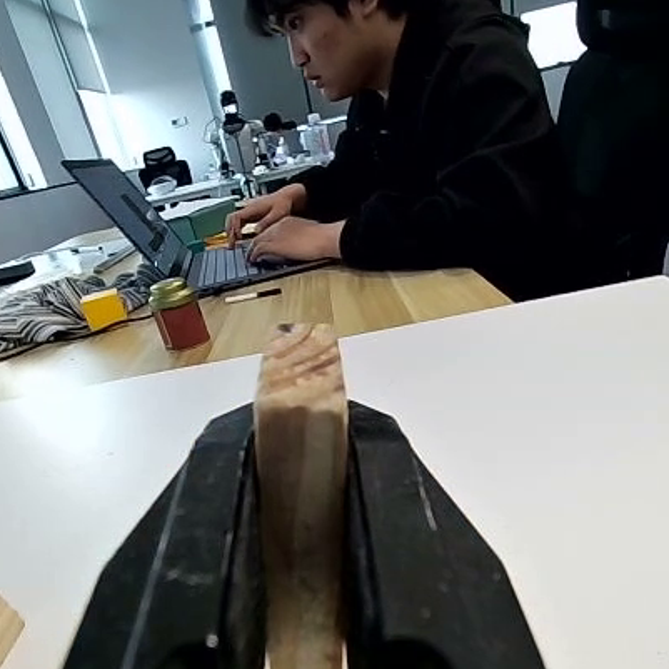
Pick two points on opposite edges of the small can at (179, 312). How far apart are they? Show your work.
Actual size ≈ 4.9 cm
Endpoints: (156, 321), (199, 306)
Size in the image = sqrt((199 - 156)^2 + (321 - 306)^2) = 46 px
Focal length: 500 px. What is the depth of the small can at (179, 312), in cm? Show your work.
Distance from the camera = focal length * actual size / size in the image = 500 * 4.9 / 46 = 53.3 cm
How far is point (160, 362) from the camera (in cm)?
53.3
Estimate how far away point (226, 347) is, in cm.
53.2
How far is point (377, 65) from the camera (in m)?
0.80
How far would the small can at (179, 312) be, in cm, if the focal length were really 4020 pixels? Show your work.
Distance from the camera = focal length * actual size / size in the image = 4020 * 4.9 / 46 = 428.2 cm
